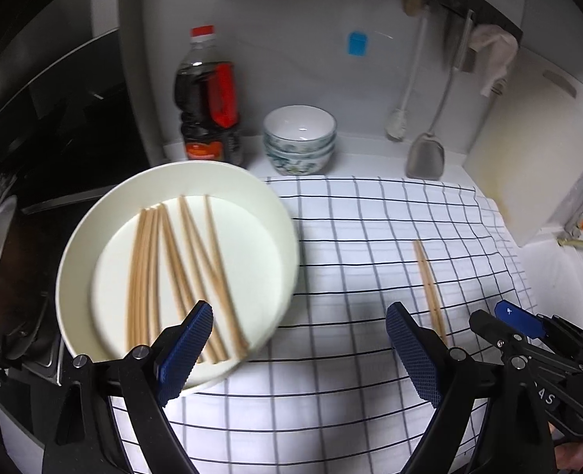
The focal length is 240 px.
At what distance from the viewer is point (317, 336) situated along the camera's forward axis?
0.252 meters

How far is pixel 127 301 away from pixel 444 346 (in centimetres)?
29.4

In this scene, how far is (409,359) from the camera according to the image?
0.081 metres

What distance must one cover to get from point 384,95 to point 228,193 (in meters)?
0.349

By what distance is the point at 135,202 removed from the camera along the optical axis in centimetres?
30.0

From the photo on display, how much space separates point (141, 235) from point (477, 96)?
0.714 m

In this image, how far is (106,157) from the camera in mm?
328

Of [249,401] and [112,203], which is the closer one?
[249,401]

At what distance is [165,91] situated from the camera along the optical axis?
0.335 metres

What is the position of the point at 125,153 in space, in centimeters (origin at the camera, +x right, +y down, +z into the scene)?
(-29.6, -14.7, 33.3)

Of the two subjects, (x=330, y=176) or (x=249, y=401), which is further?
(x=330, y=176)

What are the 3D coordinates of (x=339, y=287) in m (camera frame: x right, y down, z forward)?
(0.059, 0.062, 0.291)

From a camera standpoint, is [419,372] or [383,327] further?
[383,327]

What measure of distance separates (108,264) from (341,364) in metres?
0.321

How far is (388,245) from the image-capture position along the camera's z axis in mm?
336

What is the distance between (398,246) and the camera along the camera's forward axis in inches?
13.22

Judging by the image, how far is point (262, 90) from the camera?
37.0 centimetres

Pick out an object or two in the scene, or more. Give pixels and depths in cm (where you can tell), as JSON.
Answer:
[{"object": "dark sauce bottle", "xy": [207, 106], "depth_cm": 29.5}, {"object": "white cutting board", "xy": [542, 145]}, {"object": "hanging spatula", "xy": [425, 157], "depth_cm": 39.2}, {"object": "checked cloth", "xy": [358, 231], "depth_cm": 34.8}, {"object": "white plate", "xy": [71, 274]}]
